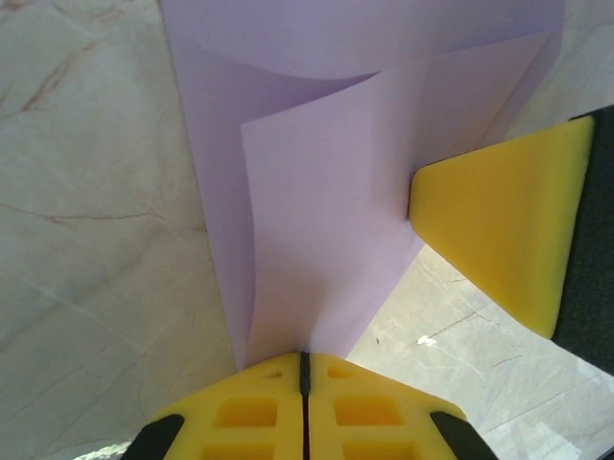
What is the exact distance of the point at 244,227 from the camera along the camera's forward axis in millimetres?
74

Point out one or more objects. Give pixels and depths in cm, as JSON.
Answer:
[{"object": "paper", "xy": [317, 182], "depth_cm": 7.9}]

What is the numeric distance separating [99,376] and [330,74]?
72 mm

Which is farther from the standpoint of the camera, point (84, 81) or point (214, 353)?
point (214, 353)

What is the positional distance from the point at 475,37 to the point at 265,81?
0.054 meters

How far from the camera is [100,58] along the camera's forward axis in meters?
0.054

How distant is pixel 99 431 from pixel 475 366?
0.122 m

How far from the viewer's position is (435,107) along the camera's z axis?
0.087 metres

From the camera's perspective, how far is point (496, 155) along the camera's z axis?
6.5 centimetres

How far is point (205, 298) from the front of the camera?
7.5 centimetres

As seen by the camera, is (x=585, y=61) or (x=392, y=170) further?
(x=585, y=61)

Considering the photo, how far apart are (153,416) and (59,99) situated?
0.063m

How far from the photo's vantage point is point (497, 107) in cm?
9.8

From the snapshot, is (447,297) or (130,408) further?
(447,297)

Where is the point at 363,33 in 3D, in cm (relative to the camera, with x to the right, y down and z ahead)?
(1.2, -3.9, 7.3)

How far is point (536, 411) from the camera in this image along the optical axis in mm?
182

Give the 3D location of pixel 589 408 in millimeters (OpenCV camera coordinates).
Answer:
(169, 104, 219)

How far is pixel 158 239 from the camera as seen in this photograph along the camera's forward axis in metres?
0.067
